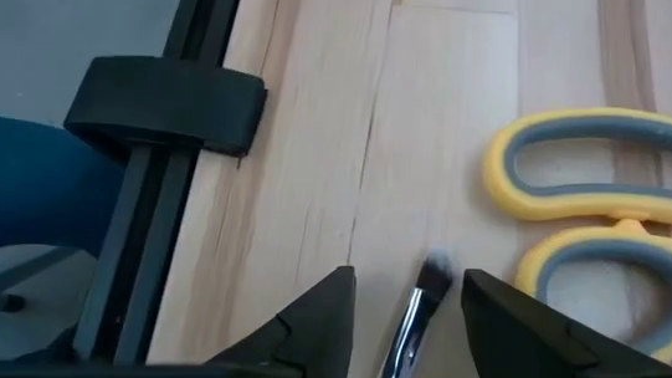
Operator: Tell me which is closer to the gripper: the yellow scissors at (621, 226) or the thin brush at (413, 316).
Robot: The thin brush.
